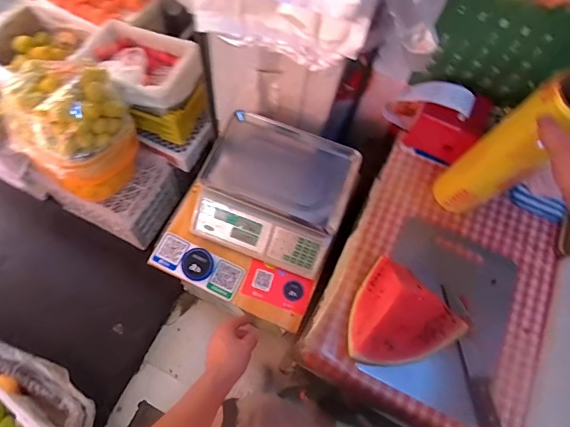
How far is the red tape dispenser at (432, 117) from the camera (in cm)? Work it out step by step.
Edge pixels: (396, 99), (479, 138)
Physical span ≈ 20.0 cm
Span in pixels = sqrt((479 - 396)^2 + (138 - 99)^2) = 92 px
Focal length ≈ 390 px
Depth = focal length * physical span / span in pixels = 390 * 20.0 / 92 = 84.8 cm
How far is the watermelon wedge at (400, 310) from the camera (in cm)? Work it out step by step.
Edge pixels: (377, 260), (463, 336)
Physical span ≈ 19.6 cm
Span in pixels = sqrt((463 - 377)^2 + (336 - 260)^2) = 115 px
Depth = focal length * physical span / span in pixels = 390 * 19.6 / 115 = 66.5 cm
